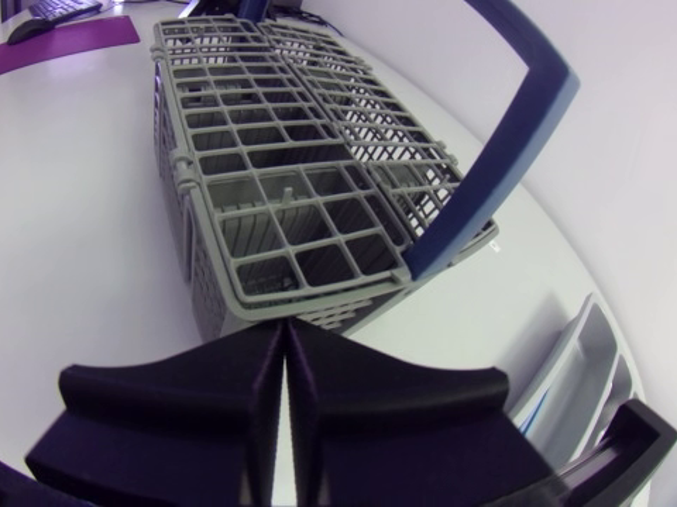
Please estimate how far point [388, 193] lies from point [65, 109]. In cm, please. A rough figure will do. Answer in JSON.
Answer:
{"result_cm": 38}
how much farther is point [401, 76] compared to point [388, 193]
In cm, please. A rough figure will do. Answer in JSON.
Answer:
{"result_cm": 52}
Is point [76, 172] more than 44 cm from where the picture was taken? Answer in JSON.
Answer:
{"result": false}
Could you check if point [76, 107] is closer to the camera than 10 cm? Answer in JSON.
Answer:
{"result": false}
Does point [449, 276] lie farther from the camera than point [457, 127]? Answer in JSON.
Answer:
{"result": false}
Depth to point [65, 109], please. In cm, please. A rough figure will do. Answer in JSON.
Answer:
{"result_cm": 25}
